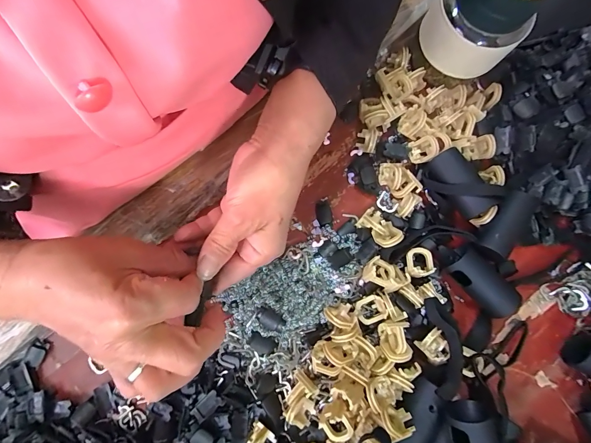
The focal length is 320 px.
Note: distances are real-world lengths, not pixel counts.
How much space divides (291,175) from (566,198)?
0.850 feet

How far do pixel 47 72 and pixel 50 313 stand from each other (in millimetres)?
121

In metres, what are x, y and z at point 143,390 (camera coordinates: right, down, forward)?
(-0.086, 0.095, 0.180)

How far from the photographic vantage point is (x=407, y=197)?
29.1 centimetres

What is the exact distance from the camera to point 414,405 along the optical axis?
249mm

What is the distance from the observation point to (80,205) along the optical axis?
244 mm

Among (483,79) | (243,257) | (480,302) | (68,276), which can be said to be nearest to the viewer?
(68,276)

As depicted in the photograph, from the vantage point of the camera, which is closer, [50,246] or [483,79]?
[50,246]

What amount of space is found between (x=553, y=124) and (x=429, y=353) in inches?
9.13

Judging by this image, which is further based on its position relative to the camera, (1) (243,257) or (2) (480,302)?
(2) (480,302)

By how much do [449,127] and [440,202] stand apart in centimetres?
7.7

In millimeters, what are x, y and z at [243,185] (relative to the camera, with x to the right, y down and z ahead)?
(-33, -22, 200)

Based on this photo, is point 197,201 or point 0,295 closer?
point 0,295

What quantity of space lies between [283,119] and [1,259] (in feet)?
0.580

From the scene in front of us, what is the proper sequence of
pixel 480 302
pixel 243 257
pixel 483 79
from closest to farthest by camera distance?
pixel 243 257 < pixel 480 302 < pixel 483 79

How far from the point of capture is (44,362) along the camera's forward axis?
0.262 meters

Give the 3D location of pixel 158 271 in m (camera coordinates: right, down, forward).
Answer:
(-0.086, 0.032, 0.200)

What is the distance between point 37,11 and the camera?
108mm

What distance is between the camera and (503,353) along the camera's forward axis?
0.933ft

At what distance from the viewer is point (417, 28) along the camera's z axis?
302mm

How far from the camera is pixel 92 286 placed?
0.165 meters

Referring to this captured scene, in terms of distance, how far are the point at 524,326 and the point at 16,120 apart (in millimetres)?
376

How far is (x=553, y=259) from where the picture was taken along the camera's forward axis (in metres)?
0.298
